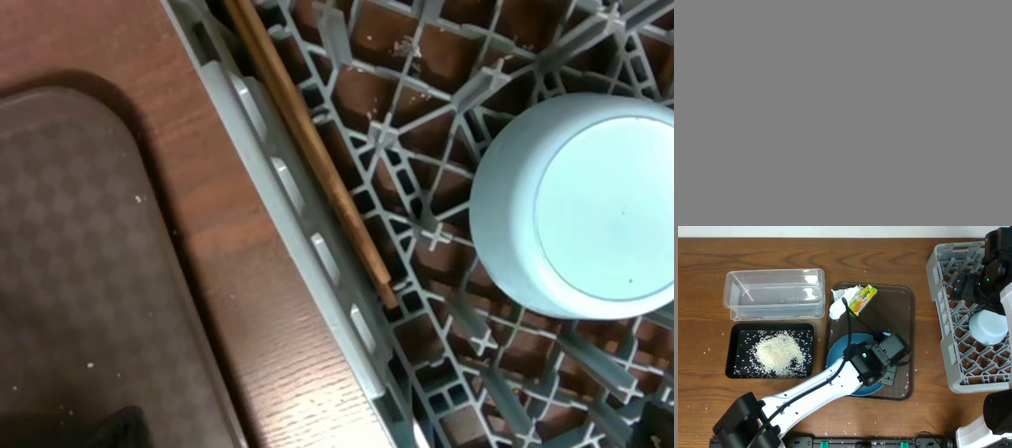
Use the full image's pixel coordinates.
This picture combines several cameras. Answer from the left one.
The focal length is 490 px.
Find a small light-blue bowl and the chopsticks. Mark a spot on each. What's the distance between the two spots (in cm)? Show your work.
Small light-blue bowl: pixel (599, 203), depth ≈ 21.2 cm
Chopsticks: pixel (306, 143), depth ≈ 27.2 cm
Difference in the image plane ≈ 14.3 cm
Depth difference = 27.2 - 21.2 = 6.0 cm
Straight-line distance = √(difference in the image plane² + depth difference²) = √(14.3² + 6.0²) = 15.5 cm
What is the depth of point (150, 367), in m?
0.317
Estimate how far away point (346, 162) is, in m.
0.288
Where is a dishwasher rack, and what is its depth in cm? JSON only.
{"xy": [360, 339], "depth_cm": 22.1}
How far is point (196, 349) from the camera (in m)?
0.315
